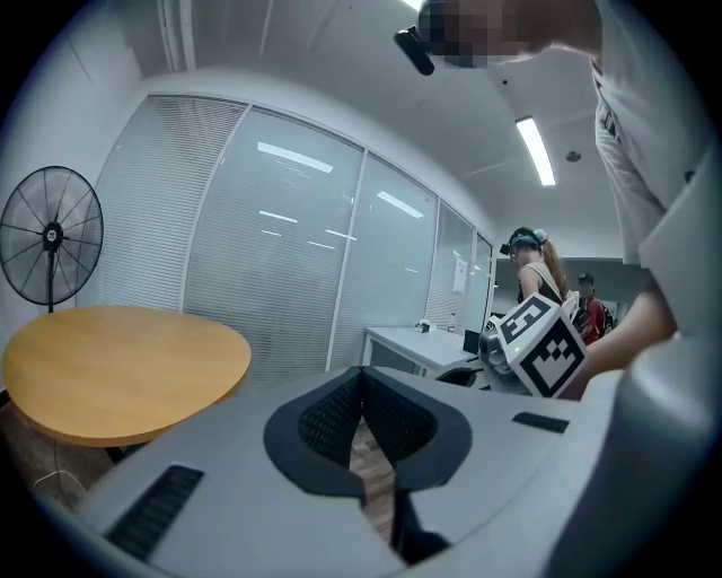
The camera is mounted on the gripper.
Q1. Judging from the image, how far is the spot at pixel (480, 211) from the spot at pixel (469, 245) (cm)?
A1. 83.4

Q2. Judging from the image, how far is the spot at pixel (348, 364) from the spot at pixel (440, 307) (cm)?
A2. 128.9

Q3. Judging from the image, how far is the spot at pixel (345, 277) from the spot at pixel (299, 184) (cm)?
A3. 78.4

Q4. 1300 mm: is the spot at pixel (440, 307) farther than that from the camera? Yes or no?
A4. yes

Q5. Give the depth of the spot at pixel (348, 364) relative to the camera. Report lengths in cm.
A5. 139.1

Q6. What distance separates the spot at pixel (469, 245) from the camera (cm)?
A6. 229.6

